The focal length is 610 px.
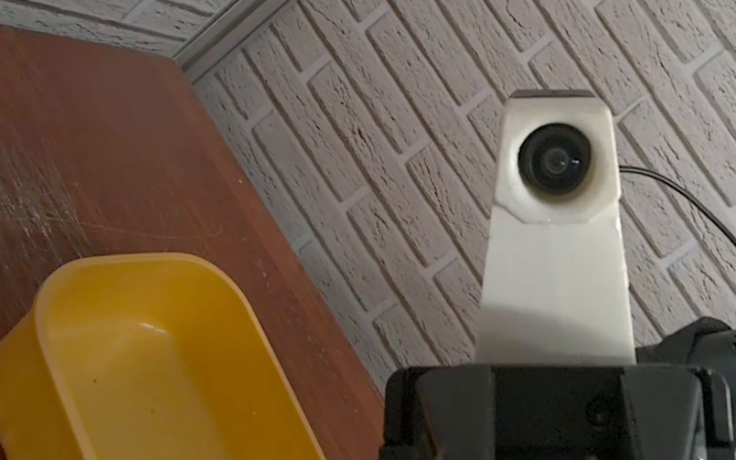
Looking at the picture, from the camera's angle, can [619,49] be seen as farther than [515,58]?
No

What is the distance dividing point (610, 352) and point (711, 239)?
53.0 centimetres

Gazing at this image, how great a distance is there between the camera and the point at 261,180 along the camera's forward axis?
82.4 cm

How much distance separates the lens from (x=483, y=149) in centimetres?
70.7

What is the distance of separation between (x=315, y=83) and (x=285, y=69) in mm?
43

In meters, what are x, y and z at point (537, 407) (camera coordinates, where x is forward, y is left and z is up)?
(0.168, -0.047, -0.045)

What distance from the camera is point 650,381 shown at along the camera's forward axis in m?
0.152

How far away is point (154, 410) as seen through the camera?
0.504 meters

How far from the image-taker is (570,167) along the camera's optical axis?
168 millimetres

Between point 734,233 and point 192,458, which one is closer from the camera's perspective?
point 192,458

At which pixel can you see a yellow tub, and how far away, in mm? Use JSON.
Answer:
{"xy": [43, 337], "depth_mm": 394}

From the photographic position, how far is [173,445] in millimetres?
499

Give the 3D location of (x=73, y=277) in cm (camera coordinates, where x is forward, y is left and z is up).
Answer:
(43.9, 16.9, -2.3)

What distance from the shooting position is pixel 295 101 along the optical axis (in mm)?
793

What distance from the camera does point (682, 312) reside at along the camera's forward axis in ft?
2.092

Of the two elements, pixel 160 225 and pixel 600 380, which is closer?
pixel 600 380

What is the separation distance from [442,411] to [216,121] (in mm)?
731

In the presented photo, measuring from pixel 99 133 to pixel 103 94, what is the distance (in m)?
0.055
